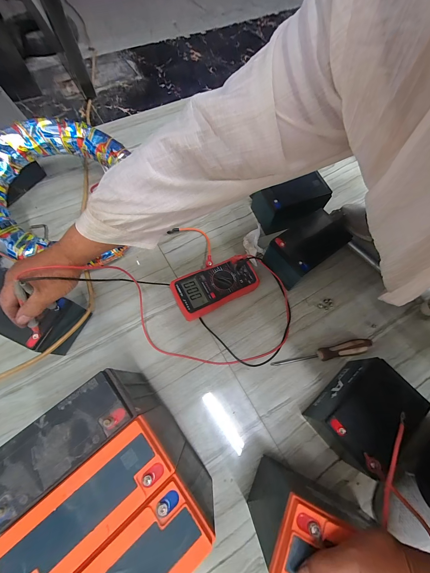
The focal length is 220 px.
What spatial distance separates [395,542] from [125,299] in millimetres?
551

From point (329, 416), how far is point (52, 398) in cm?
51.2

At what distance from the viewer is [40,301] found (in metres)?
0.31

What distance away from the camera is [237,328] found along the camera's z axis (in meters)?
0.51

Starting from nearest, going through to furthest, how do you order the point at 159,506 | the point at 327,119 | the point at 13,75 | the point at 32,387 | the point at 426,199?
the point at 327,119 → the point at 426,199 → the point at 159,506 → the point at 32,387 → the point at 13,75

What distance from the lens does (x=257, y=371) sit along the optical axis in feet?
1.56

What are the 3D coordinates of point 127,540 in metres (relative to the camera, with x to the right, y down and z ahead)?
(-0.093, 0.271, 0.238)

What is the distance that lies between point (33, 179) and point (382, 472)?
3.326 feet

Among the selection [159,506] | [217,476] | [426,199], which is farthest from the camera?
[217,476]

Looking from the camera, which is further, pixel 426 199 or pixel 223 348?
pixel 223 348

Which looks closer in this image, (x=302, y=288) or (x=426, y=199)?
(x=426, y=199)

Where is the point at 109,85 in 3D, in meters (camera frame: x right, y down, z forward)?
(-0.398, -0.759, 0.844)

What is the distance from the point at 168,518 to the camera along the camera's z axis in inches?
9.72

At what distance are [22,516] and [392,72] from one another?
50.0 centimetres

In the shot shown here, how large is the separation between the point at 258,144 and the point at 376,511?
0.60 meters

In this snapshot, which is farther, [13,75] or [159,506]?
[13,75]

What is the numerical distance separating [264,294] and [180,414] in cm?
31.4

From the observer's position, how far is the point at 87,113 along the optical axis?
2.538ft

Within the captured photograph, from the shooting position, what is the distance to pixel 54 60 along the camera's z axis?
3.894 ft

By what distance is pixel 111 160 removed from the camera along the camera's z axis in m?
0.57

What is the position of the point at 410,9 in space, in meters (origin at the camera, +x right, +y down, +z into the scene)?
(0.097, -0.138, 0.111)

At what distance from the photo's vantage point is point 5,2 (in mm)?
1507

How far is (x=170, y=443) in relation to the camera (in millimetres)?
360
